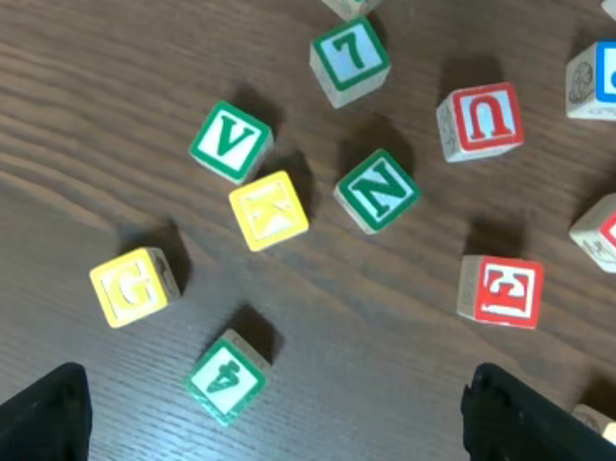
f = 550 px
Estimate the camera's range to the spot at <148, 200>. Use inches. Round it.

That's 11in.

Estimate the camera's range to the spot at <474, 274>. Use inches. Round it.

That's 10in.

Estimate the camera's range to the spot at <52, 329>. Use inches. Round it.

That's 11in.

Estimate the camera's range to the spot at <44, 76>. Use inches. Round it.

That's 11in.

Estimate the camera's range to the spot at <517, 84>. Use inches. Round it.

That's 11in.

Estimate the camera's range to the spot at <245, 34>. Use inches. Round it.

That's 11in.

